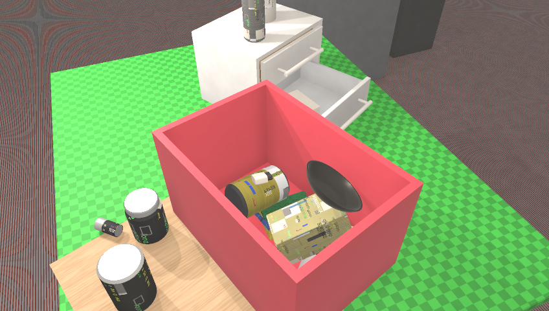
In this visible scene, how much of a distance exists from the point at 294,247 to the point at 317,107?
1.498 feet

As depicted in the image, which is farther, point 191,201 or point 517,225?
point 517,225

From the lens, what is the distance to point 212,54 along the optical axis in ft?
3.365

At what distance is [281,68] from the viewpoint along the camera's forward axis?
3.318 feet

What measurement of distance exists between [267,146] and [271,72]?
187 mm

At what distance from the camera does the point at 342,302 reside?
0.676 meters

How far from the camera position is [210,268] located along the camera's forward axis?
76.3 cm

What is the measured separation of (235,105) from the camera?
797 mm

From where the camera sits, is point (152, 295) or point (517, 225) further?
point (517, 225)

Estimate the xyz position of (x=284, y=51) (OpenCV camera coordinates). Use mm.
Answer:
(24, -252, 988)

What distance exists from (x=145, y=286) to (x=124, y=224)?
207 millimetres

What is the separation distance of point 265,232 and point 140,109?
1.805 feet

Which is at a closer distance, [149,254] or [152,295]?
[152,295]

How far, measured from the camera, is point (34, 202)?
2.006 metres

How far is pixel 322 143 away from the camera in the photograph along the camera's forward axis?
758 millimetres

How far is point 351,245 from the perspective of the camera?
1.818 feet

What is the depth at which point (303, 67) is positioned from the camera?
1191mm

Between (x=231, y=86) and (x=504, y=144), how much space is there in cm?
188.7

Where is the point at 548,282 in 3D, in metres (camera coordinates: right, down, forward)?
(0.498, 0.231, 0.739)

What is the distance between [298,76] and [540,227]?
1.447m

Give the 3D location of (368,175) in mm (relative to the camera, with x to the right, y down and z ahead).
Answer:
(159, 34, 694)
